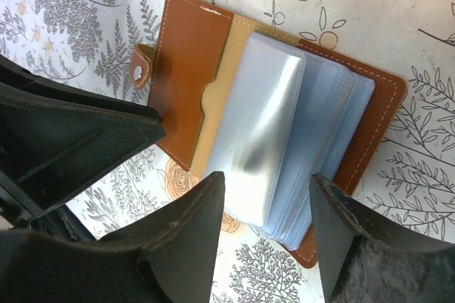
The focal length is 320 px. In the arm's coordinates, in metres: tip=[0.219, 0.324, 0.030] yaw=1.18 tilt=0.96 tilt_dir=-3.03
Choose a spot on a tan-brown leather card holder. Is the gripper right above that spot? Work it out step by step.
Tan-brown leather card holder: at (195, 58)
Where the gripper would land: (268, 179)
Offset right in the picture ≈ -0.063 m
Offset up in the picture ≈ 0.066 m
Picture right, in the arm's axes = (cos(yaw), sin(yaw)) = (cos(1.18), sin(1.18)) = (0.381, 0.925)
Picture up, in the arm's axes = (-sin(yaw), cos(yaw)) = (-0.925, 0.381)
Move = offset right * picture right + offset up * picture up = -0.063 * (0.381, 0.925) + 0.066 * (-0.925, 0.381) = (-0.085, -0.033) m
Target = tip + move = (0.219, 0.324) + (-0.085, -0.033) = (0.134, 0.291) m
Distance to move = sqrt((-0.085)^2 + (-0.033)^2) = 0.091 m
Lined up (within 0.02 m)? 0.091 >= 0.02, so no
